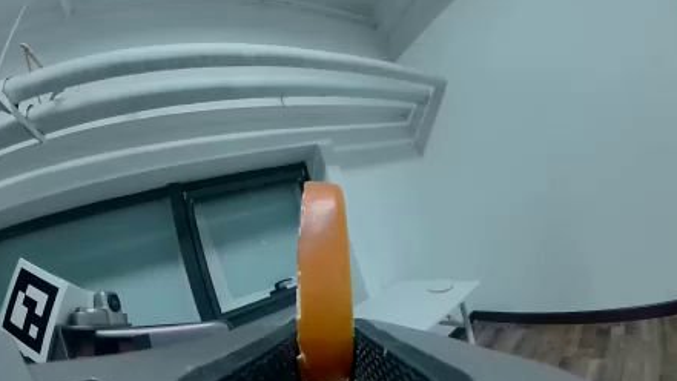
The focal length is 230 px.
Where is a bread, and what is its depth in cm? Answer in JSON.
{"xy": [323, 275], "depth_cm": 9.6}
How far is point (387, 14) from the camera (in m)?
1.778
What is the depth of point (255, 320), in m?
1.307
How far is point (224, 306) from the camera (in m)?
1.323
